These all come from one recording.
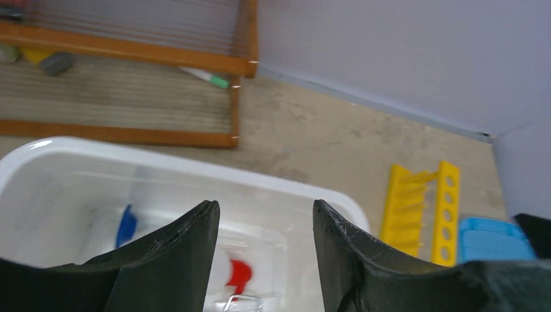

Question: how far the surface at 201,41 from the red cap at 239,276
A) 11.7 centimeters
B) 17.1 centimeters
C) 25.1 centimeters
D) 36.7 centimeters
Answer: D

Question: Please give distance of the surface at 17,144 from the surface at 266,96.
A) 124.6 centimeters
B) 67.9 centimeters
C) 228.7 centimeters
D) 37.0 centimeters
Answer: D

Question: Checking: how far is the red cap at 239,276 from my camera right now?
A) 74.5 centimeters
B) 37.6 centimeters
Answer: B

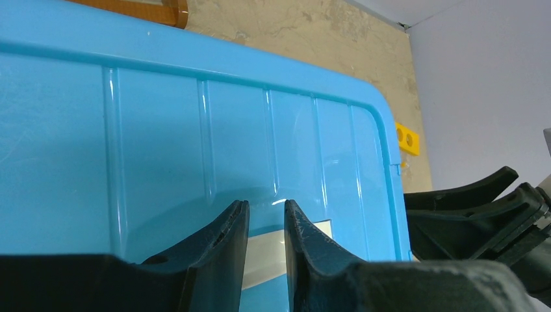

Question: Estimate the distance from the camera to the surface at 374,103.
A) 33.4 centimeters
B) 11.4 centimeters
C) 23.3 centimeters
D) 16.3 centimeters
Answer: C

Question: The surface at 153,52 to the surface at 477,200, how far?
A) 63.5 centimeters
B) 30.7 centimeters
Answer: B

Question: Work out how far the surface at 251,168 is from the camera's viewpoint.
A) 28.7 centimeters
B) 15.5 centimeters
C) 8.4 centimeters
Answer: B

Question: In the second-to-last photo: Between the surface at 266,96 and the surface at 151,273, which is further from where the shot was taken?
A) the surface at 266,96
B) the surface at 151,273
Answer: A

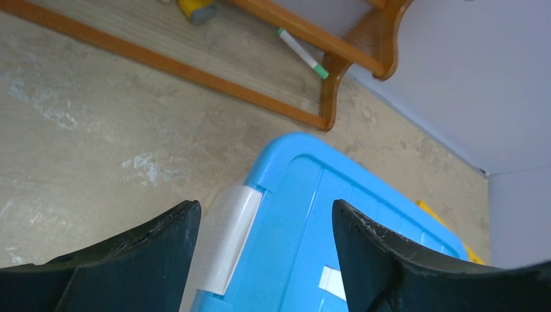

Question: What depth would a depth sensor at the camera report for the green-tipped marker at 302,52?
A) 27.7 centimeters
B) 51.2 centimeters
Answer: B

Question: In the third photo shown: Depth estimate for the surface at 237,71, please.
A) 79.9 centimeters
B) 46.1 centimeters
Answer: B

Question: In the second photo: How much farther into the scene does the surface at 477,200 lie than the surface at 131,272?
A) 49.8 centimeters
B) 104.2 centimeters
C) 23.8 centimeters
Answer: C

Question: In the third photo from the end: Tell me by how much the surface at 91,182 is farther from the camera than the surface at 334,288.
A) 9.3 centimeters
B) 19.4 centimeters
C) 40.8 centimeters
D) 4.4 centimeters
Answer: B

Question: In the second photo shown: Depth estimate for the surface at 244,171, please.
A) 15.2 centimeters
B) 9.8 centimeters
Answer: A

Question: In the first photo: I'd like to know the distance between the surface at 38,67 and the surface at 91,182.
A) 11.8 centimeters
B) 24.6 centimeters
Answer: B

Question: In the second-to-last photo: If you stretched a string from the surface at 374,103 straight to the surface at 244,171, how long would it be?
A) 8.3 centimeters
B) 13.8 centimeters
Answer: B

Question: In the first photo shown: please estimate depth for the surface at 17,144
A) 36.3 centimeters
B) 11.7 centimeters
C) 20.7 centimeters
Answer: A

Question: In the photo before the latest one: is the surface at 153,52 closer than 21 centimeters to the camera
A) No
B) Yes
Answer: B

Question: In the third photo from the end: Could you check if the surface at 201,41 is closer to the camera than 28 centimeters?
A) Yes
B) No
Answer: B

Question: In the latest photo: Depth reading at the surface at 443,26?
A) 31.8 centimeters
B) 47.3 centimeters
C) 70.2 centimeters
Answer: B

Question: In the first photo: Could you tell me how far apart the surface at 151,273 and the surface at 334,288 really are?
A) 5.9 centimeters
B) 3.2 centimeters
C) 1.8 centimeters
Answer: A

